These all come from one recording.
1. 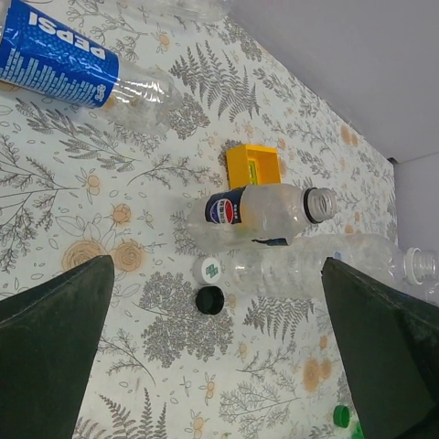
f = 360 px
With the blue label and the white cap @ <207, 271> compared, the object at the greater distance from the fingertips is the white cap.
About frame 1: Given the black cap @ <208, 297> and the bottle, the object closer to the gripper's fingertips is the bottle.
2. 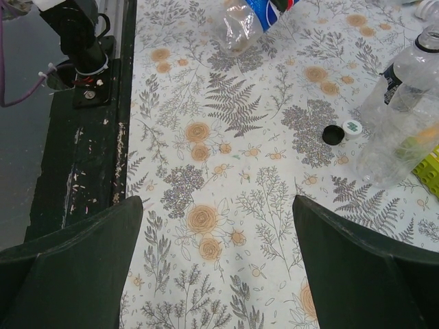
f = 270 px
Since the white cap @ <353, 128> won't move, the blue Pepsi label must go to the right in the image to meet it.
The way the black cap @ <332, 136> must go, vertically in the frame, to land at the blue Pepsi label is up.
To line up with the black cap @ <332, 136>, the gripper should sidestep right.
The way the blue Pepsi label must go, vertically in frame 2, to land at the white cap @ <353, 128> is down.
